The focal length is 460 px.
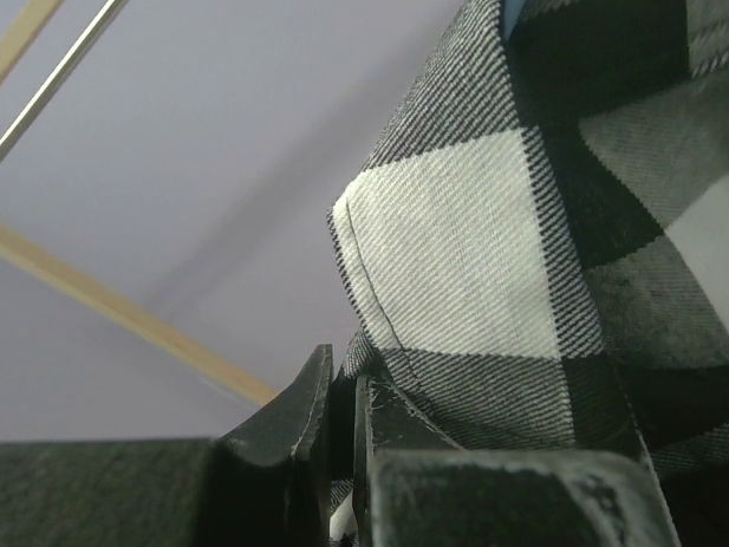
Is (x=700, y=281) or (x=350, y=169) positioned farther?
(x=350, y=169)

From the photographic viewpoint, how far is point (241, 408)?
0.807 meters

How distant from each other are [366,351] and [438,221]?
37 millimetres

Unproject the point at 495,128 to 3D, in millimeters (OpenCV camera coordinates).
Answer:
(21, -23, 71)

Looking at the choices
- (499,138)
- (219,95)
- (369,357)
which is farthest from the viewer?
(219,95)

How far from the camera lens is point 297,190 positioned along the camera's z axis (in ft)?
2.160

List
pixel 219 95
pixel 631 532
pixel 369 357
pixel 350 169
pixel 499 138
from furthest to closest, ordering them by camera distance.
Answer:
pixel 350 169
pixel 219 95
pixel 369 357
pixel 499 138
pixel 631 532

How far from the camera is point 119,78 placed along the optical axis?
0.559 metres

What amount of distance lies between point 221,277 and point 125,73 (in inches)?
11.63

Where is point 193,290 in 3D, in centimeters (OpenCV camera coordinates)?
(-26.2, 2.5, 70.7)

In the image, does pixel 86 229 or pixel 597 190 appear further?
pixel 86 229

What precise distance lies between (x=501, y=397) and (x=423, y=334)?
0.061ft

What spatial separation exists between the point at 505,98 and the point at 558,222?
21 millimetres

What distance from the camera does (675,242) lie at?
85mm

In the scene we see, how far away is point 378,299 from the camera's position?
0.091 m

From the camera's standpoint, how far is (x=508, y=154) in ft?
0.233

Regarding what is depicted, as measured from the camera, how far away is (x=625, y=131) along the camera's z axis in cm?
7.8

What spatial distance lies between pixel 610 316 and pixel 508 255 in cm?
2.7

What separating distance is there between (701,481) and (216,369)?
1.603ft

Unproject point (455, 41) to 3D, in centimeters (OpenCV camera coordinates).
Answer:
(1.4, -3.7, 7.2)

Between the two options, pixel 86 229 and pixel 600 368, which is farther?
pixel 86 229

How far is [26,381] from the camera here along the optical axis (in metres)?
0.532

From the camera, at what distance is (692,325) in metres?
0.088
